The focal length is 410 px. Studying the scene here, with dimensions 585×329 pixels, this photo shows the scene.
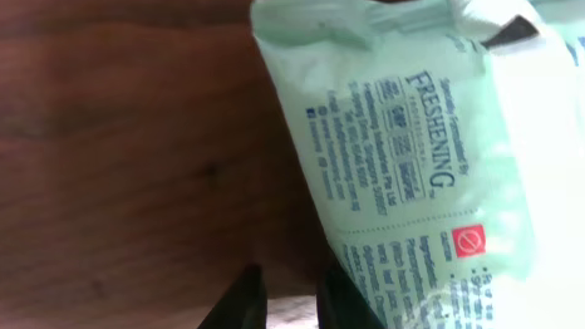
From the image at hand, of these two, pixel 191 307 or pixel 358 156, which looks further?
pixel 191 307

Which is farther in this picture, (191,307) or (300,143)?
(191,307)

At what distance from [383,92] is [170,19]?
4.7cm

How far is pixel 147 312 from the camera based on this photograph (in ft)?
0.32

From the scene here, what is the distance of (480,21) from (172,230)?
7.7cm

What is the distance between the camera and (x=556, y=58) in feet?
0.26

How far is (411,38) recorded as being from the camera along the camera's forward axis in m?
0.07

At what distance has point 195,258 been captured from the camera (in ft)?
0.31

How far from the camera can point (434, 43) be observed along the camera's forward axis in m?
0.07

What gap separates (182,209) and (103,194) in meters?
0.02

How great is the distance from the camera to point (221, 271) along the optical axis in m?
0.10

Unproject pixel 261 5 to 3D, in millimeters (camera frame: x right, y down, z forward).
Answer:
(-6, -33, 84)

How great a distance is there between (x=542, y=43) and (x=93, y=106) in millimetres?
91

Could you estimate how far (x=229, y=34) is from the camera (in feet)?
0.28

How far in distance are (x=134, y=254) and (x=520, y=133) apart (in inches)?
3.36

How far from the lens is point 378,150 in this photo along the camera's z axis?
0.07 m

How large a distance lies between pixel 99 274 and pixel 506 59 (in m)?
0.10

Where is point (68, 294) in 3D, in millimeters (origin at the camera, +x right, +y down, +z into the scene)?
(-51, 30, 93)

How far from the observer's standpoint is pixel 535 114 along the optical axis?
0.08m

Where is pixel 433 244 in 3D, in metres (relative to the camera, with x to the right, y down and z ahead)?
(0.027, 0.015, 0.079)
